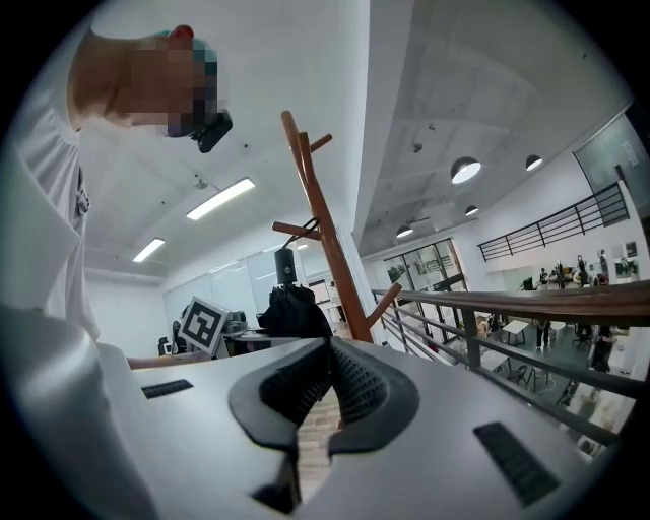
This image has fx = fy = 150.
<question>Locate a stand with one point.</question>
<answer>(323, 229)</answer>
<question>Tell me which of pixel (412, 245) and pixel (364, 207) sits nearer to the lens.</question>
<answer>pixel (364, 207)</answer>
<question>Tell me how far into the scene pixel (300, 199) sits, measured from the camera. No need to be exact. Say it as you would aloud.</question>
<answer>eleven feet</answer>
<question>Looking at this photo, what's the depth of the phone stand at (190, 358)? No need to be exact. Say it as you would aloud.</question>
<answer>can't see any phone stand</answer>
